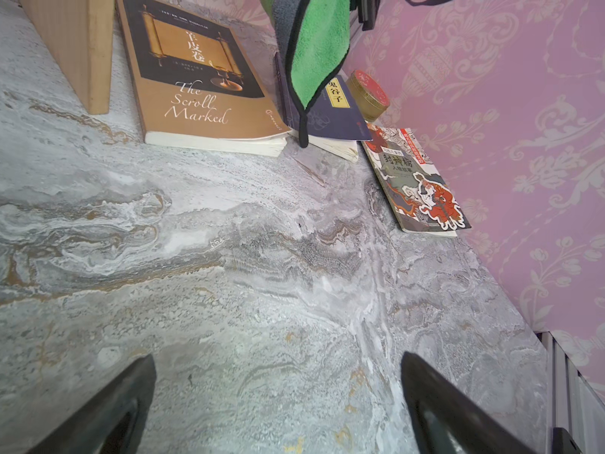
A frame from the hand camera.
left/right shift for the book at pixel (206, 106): Left: 7 centimetres
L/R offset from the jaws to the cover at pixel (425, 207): Right: 25 centimetres
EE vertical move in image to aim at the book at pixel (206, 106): Up
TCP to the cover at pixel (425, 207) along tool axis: 33 centimetres
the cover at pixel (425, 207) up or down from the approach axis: Down
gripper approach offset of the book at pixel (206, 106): 22 centimetres
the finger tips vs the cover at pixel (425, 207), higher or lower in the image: Lower
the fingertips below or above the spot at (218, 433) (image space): Above
